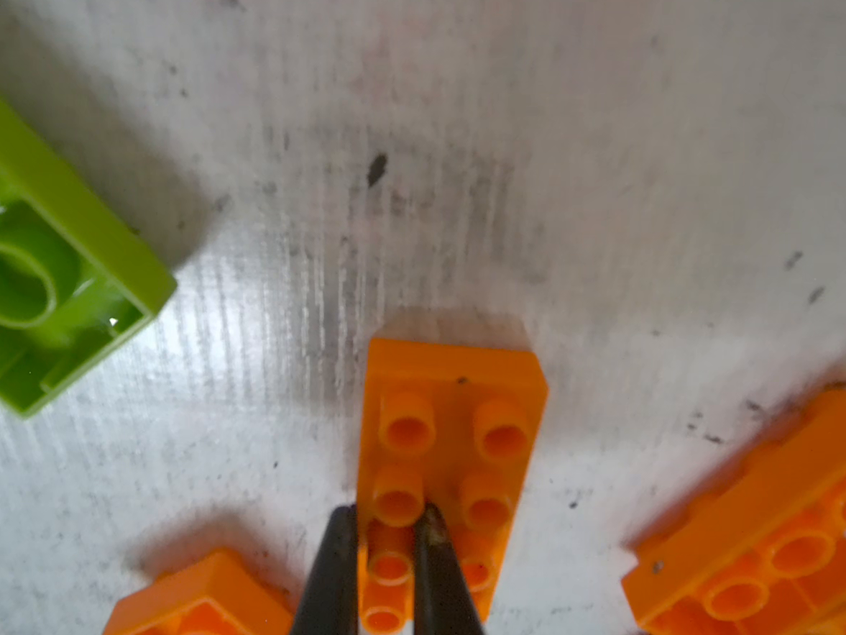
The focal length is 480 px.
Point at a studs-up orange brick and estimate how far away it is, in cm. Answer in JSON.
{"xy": [451, 403], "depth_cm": 8.6}
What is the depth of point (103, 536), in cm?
11.2
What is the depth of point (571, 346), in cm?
9.7
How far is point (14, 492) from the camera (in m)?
0.105
